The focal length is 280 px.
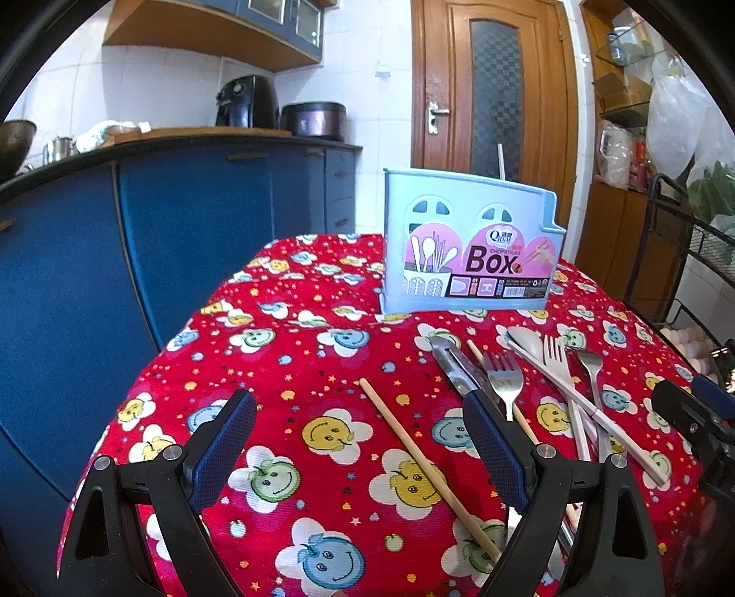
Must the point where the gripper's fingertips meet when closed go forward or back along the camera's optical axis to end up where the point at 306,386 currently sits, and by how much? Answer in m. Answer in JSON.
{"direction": "forward", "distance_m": 0.054}

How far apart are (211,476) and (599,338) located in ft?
1.107

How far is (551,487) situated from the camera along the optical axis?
2.00 inches

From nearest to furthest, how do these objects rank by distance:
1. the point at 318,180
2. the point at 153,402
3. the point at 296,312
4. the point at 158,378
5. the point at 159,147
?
1. the point at 153,402
2. the point at 158,378
3. the point at 296,312
4. the point at 159,147
5. the point at 318,180

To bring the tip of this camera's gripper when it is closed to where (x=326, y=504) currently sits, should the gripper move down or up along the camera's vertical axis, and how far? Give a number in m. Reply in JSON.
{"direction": "down", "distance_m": 0.055}

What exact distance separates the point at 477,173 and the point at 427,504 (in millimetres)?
1457

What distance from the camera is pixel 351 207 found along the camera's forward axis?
1420mm

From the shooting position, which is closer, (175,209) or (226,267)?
(175,209)

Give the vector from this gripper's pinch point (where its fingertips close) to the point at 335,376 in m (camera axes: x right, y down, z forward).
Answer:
(-0.018, 0.008, 0.063)

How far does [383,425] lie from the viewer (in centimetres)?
15.8

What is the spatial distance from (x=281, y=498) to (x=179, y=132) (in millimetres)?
577

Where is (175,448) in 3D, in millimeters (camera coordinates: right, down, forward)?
(-56, 41, 65)

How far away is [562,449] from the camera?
0.128 metres

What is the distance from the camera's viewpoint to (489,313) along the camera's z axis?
25.2 cm

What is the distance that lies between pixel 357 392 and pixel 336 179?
3.882 feet

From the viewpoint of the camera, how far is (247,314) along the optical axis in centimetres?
27.4

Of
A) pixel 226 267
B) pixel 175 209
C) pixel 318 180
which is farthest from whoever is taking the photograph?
pixel 318 180

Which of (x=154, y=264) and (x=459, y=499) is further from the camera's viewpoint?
(x=154, y=264)

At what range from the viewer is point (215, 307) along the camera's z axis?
0.287 metres

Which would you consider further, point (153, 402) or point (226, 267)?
point (226, 267)

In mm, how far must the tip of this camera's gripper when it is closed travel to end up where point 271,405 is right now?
72

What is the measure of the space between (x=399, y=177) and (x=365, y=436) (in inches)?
7.59

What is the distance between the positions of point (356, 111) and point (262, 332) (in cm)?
145.1

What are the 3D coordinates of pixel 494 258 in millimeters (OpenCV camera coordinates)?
(121, -52, 236)

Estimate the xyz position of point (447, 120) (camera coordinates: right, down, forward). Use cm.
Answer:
(41.8, -95.1, 110.9)

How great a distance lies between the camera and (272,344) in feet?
0.698

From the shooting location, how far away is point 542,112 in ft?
2.999
